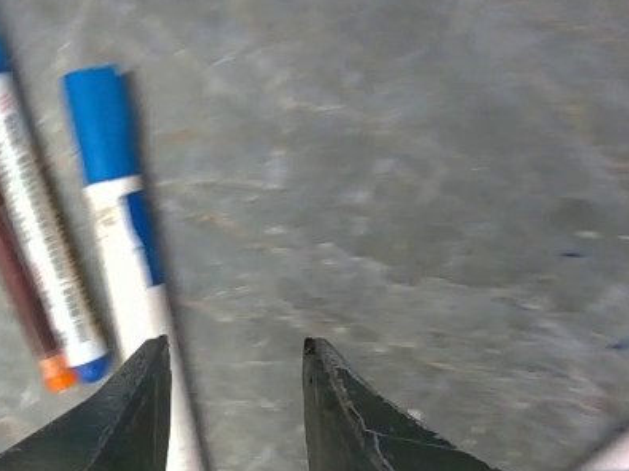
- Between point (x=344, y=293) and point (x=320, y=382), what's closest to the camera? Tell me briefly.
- Point (x=320, y=382), by the look of it.
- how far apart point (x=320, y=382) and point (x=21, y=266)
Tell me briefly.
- Straight line: 119 mm.
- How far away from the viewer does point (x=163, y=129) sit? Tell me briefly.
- The depth is 199 mm.
